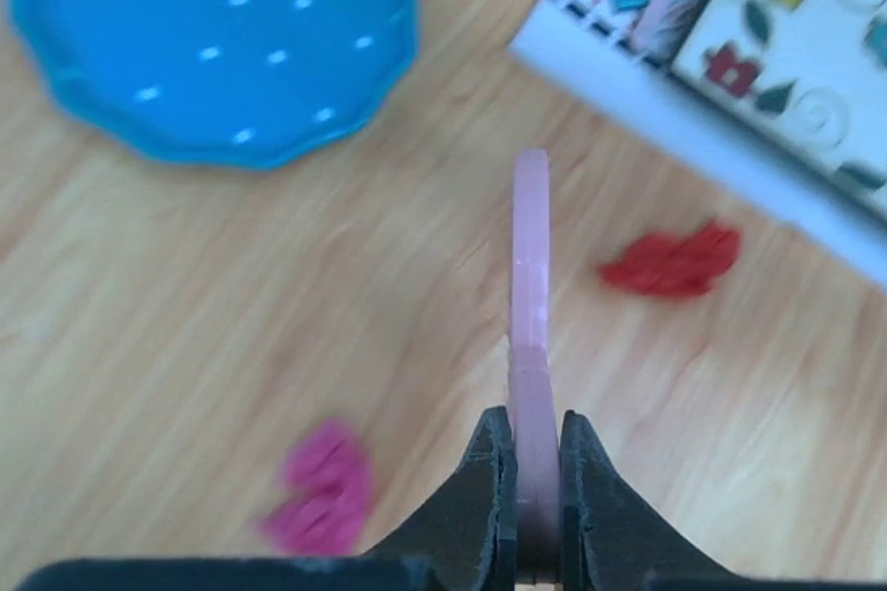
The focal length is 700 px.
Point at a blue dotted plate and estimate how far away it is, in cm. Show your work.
Position in the image: (227, 52)
Edge pixels: (36, 57), (413, 57)
Size in pixels = 413 - 36 = 377 px
Real size ≈ 18.0 cm
Distance from the camera = focal length · real size / size in pixels = 700 · 18.0 / 377 = 33.4 cm
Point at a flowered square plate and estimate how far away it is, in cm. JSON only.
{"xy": [860, 47], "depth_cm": 44.7}
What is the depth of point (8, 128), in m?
0.346
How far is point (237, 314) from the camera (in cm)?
35.5
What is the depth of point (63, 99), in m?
0.332
